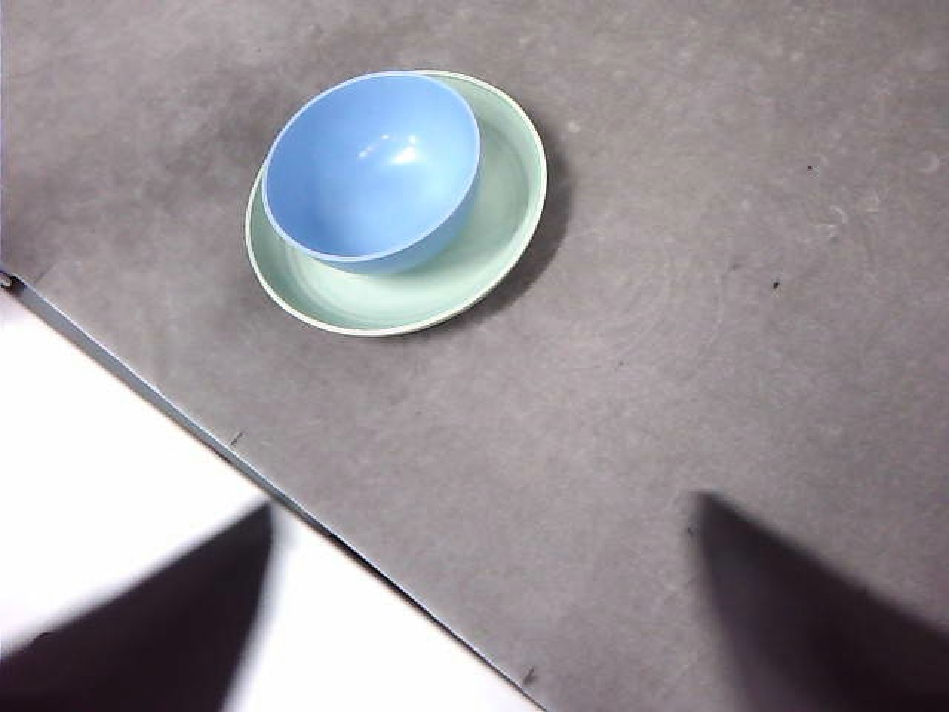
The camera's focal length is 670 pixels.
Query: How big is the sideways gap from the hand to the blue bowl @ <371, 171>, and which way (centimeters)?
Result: left 7.7
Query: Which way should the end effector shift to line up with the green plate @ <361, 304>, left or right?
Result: left
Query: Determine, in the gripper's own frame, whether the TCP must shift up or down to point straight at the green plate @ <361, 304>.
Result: down
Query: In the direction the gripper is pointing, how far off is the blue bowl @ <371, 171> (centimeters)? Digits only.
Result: 35.9
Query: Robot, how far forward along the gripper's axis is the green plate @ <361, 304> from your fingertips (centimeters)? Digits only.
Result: 30.2
